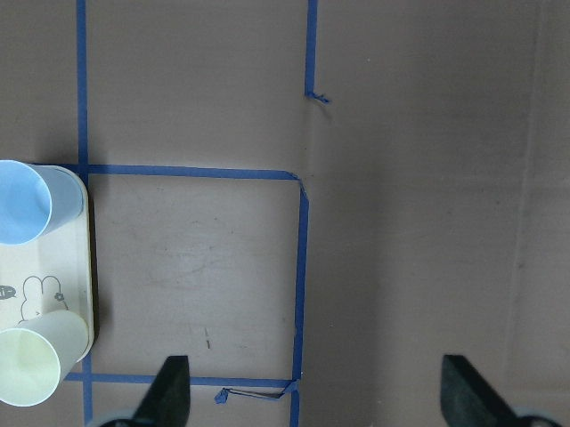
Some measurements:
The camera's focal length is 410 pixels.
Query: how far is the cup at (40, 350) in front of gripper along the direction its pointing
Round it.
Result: 29 cm
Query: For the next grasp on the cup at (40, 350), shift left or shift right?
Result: left
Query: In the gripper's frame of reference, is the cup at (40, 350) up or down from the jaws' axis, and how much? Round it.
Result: 13 cm down
